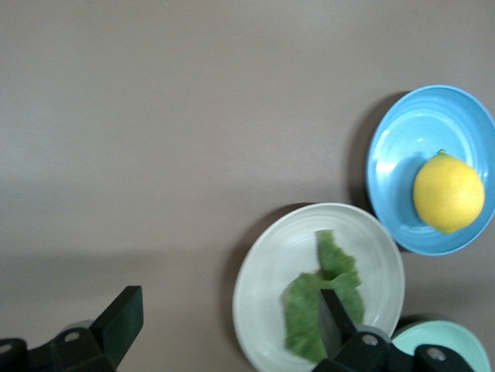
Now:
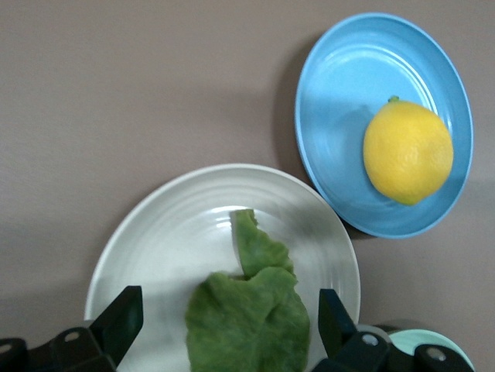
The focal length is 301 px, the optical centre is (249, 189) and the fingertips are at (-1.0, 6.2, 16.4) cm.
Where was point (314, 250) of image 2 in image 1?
[373, 261]
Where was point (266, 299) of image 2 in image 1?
[339, 293]
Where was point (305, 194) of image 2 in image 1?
[369, 222]
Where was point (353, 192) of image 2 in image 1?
[404, 219]
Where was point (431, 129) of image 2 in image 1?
[467, 182]
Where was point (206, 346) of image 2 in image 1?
[298, 321]
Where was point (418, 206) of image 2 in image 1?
[452, 234]
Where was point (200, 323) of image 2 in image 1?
[295, 306]
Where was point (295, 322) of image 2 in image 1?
[356, 309]
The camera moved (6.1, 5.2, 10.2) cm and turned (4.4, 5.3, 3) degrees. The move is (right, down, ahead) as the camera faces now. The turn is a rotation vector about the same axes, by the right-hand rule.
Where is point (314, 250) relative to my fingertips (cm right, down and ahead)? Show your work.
In image 1: (373, 261)
Lens distortion: small
With the camera's turn undone = (373, 261) rotated by (-4.4, -5.3, -3) degrees = (348, 277)
Disparity in x = 348 - 314 = 34 px
Pixels from centre = 348 - 249 = 99 px
Depth = (focal length * move right - pixels from centre * move ahead) / disparity = (301 * 6.1 - 99 * 10.2) / 34 = (1836.1 - 1009.8) / 34 = 826.3 / 34 = 24.3 cm
Right of the camera = (x - centre x) * depth / focal length = (314 - 249) * 24.3 / 301 = 5.2 cm
Down from the camera = (y - centre y) * depth / focal length = (250 - 189) * 24.3 / 301 = 4.9 cm
Offset = (right, down, depth) - fingertips = (5.2, 4.9, 24.3) - (-1.0, 6.2, 16.4) = (6.2, -1.3, 7.9) cm
Between the fingers? no
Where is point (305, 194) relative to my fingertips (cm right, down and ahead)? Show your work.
In image 1: (369, 222)
Lens distortion: small
With the camera's turn undone = (369, 222) rotated by (-4.4, -5.3, -3) degrees = (341, 239)
Disparity in y = 239 - 194 = 45 px
Pixels from centre = 239 - 189 = 50 px
Depth = (focal length * move down - pixels from centre * move ahead) / disparity = (301 * 5.2 - 50 * 10.2) / 45 = (1565.2 - 510) / 45 = 1055.2 / 45 = 23.4 cm
Right of the camera = (x - centre x) * depth / focal length = (305 - 249) * 23.4 / 301 = 4.4 cm
Down from the camera = (y - centre y) * depth / focal length = (194 - 189) * 23.4 / 301 = 0.4 cm
Offset = (right, down, depth) - fingertips = (4.4, 0.4, 23.4) - (-1.0, 6.2, 16.4) = (5.4, -5.8, 7.0) cm
Between the fingers? no
